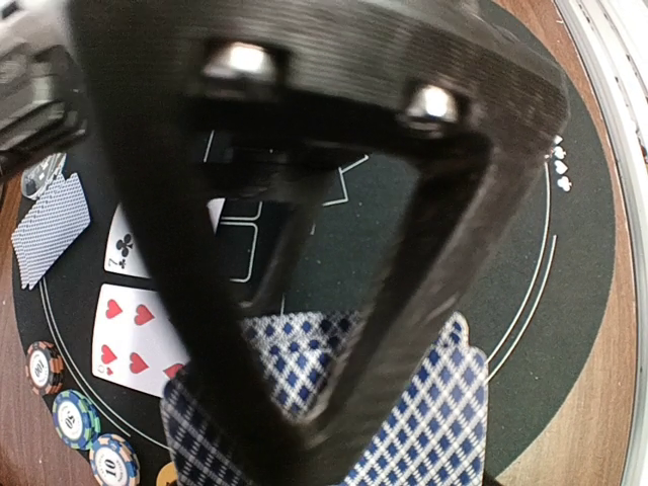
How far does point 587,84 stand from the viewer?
187mm

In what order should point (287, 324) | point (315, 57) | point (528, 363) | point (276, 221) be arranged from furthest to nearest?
point (276, 221) → point (528, 363) → point (287, 324) → point (315, 57)

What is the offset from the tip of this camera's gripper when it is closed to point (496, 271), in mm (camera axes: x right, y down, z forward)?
(84, -43, 71)

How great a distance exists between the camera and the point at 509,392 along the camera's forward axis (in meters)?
0.15

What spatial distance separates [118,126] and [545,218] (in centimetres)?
19.8

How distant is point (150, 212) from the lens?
1.21 inches

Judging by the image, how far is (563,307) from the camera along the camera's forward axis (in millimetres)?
154

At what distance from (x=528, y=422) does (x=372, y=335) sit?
0.15m

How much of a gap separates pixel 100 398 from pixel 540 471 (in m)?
0.27

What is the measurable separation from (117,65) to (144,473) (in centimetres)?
22.5

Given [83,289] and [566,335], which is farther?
[83,289]

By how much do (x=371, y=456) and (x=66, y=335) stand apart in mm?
240

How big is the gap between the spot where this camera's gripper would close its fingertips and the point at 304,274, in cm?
9.5

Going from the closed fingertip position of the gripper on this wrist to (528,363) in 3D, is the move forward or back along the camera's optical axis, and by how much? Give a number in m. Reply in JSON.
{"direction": "forward", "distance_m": 0.057}

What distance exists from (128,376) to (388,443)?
0.613 ft

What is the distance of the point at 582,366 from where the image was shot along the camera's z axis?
0.14 m

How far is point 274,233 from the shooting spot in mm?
185

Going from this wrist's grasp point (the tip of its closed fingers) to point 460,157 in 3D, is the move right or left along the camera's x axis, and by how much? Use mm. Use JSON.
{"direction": "right", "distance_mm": 16}

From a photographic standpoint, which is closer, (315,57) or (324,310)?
(315,57)

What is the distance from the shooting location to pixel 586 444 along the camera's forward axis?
134 mm

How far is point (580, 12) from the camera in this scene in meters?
0.21

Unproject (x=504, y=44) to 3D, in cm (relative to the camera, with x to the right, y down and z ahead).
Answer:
(2.2, -2.7, 3.4)

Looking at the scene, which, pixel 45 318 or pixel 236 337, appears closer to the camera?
pixel 236 337

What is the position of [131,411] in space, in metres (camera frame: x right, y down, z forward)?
(-0.124, 0.097, 0.169)

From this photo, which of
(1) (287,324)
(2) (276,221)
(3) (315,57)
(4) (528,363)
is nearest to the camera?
(3) (315,57)

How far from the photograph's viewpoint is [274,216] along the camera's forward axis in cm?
18.7

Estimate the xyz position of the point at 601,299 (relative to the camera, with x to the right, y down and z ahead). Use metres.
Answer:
(0.152, 0.026, 0.151)
